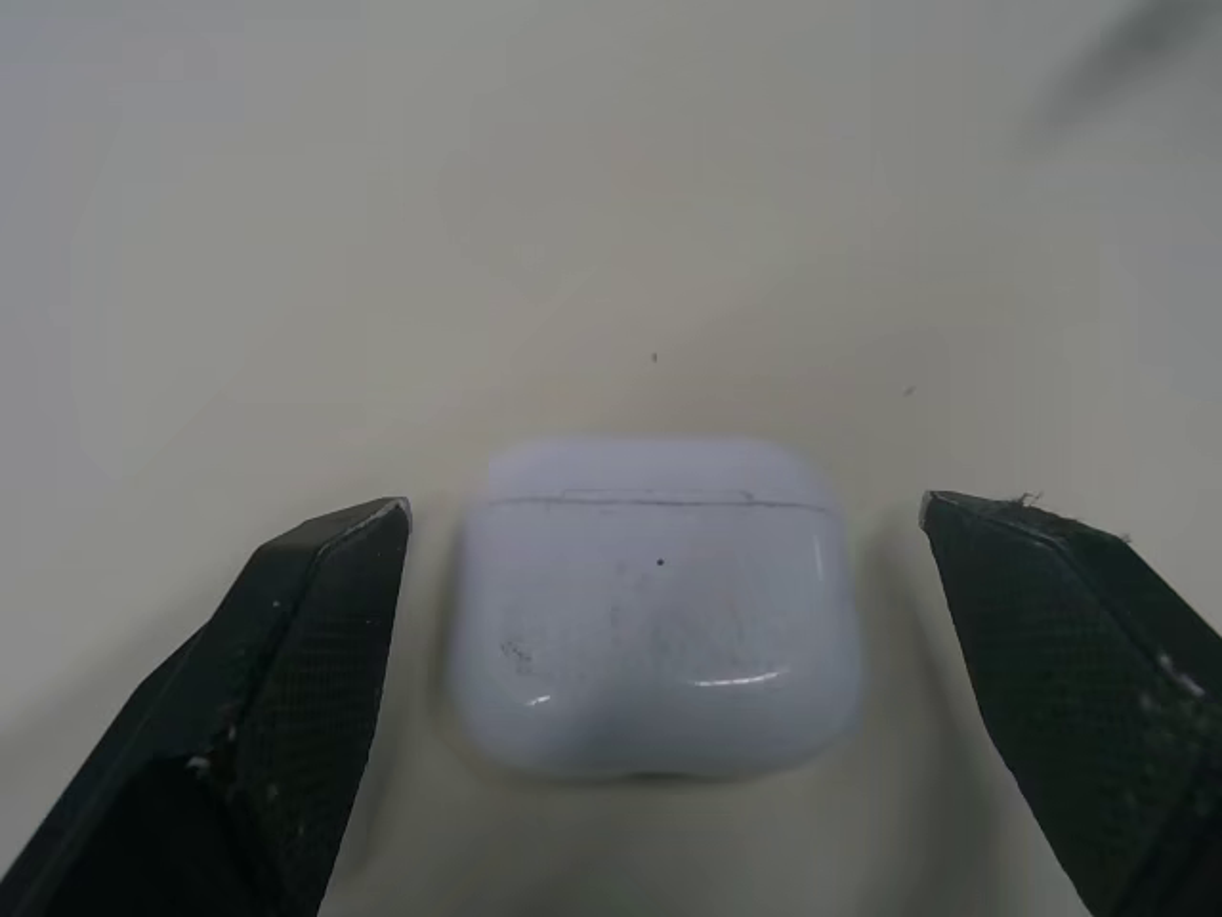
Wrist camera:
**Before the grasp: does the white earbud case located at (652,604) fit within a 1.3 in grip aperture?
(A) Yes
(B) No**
(B)

